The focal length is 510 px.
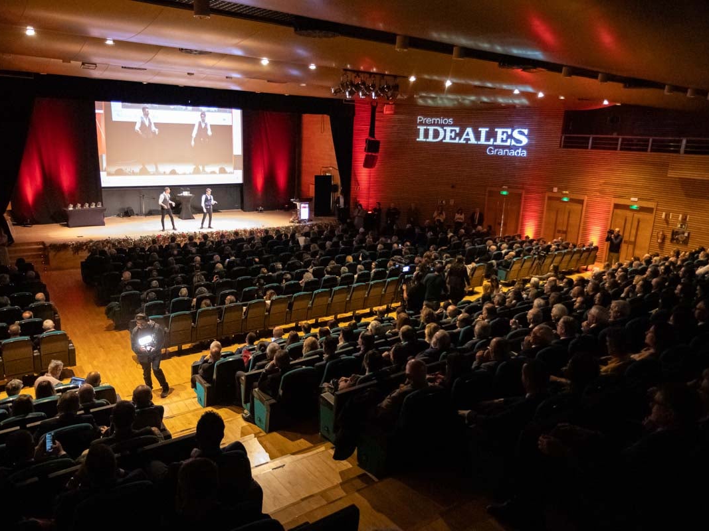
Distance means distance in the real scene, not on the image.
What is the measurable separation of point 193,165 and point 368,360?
1773 centimetres

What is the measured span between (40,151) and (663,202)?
20.5 metres

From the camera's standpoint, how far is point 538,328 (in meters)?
5.61

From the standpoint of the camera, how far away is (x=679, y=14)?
12.8ft

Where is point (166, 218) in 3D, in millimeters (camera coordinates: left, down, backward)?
(7447, -1853, -19777)

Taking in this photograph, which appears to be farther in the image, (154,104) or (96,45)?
(154,104)

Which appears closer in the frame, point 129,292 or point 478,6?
point 478,6

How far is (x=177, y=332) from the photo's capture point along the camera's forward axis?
8581 mm

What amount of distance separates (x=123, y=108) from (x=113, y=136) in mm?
1114

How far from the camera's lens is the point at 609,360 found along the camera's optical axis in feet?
18.8

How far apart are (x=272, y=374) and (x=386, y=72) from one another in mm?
7667

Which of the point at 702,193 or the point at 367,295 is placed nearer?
the point at 367,295

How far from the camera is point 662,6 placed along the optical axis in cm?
377

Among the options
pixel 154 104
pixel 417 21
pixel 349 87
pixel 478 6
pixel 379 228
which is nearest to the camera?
pixel 478 6

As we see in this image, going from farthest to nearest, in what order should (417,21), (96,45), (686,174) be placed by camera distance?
(686,174)
(96,45)
(417,21)

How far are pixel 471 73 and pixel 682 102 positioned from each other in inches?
212

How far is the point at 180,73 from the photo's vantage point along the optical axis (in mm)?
13052

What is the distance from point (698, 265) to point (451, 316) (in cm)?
687

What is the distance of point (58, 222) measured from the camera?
17986mm

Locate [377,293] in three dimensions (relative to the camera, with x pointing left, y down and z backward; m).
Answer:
(-0.49, 0.62, -11.06)

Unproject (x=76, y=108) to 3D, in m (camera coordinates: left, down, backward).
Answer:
(10.14, -5.72, -18.08)

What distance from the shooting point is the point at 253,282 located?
10.7 m

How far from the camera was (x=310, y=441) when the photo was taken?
5.56m
